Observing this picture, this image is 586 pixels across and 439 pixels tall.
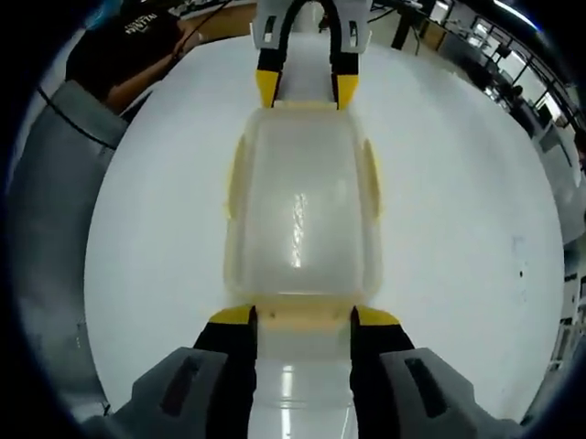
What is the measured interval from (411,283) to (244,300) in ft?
0.417

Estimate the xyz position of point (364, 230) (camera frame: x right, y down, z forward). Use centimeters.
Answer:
(4.9, 0.6, 14.0)

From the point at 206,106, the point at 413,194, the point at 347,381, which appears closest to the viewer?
the point at 347,381

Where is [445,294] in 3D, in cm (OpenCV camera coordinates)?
(12.7, 6.3, 12.6)

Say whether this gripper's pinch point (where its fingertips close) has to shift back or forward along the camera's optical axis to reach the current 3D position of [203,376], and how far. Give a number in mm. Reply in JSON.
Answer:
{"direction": "back", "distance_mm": 85}

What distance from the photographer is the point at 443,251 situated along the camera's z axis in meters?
0.137

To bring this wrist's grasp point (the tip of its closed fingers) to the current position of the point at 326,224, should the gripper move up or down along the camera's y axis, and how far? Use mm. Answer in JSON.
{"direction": "up", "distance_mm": 54}

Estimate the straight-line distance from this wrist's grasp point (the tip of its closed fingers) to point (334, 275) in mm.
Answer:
23

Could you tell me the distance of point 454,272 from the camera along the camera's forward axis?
132 millimetres

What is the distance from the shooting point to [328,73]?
202 millimetres

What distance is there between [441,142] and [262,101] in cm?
21.1

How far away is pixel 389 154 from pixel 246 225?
144 millimetres

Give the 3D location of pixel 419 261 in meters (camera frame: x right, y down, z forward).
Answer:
(0.098, 0.031, 0.135)

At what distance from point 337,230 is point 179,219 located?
12.8cm

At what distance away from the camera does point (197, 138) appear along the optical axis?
16.4 centimetres

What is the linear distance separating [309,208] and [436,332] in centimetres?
15.5

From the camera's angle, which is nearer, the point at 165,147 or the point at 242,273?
the point at 242,273

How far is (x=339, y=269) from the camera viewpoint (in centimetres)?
13.1

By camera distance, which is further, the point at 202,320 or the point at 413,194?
the point at 413,194

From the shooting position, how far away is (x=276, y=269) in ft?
0.428

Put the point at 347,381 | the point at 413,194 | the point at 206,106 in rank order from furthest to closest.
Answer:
the point at 206,106 → the point at 413,194 → the point at 347,381

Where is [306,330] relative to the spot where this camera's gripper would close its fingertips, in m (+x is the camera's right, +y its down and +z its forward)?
(-0.007, 0.019, -0.009)

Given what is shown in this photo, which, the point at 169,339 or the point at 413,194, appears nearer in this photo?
the point at 169,339

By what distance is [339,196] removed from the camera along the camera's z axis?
5.81 inches

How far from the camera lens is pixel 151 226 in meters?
0.137

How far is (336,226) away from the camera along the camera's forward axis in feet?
0.461

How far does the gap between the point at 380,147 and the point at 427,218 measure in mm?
79
